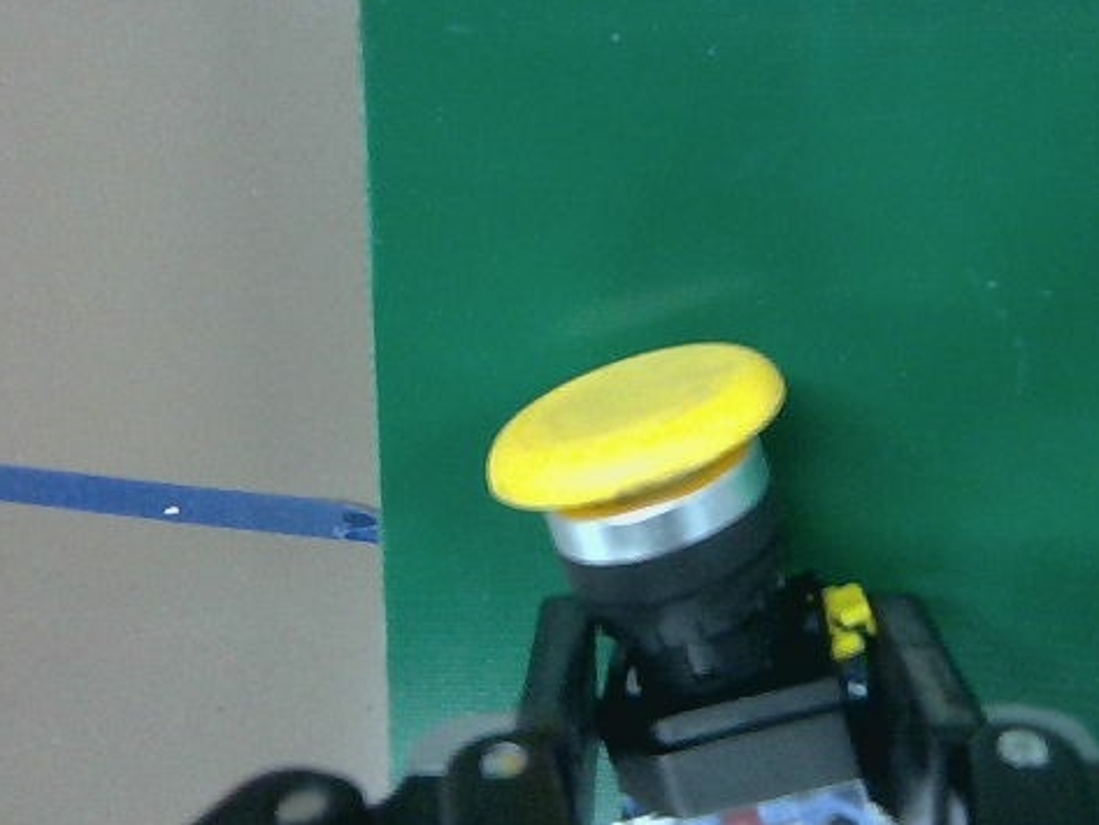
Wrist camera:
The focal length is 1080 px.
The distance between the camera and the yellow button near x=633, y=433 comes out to 136 mm.
